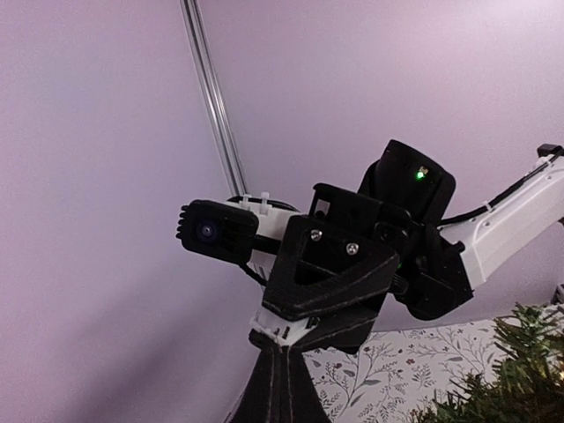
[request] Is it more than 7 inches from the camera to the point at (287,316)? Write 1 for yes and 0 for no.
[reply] 0
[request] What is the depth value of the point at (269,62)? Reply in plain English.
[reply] Looks like 23.2 inches.
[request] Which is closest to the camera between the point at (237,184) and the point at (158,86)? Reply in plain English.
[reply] The point at (158,86) is in front.
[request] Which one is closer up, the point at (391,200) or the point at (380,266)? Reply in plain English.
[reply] The point at (380,266), it seems.
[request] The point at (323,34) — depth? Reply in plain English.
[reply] About 21.0 inches.
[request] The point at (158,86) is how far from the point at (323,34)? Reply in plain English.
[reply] I'd say 13.4 inches.
